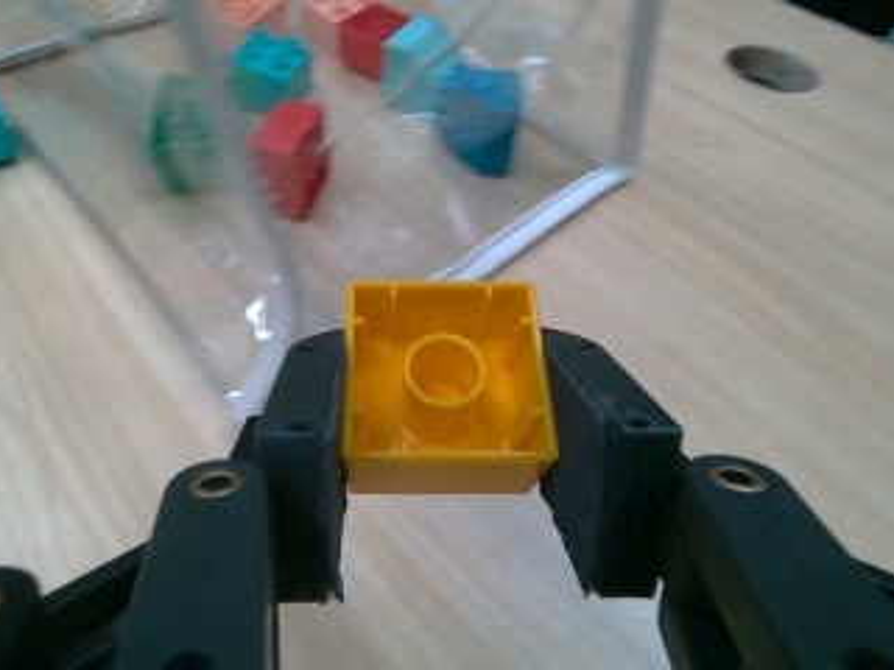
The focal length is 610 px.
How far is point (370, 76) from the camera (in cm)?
29.7
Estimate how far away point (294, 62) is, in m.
0.271
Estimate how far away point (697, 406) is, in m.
0.199
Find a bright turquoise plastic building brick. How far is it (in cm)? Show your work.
Pixel: (417, 46)
Edge pixels: (387, 45), (443, 77)
Apparent span = √((443 - 387)² + (77 - 45)²) = 64 px
Actual span ≈ 2.8 cm
Distance from the camera = focal length × actual span / apparent span = 610 × 2.8 / 64 = 26.7 cm
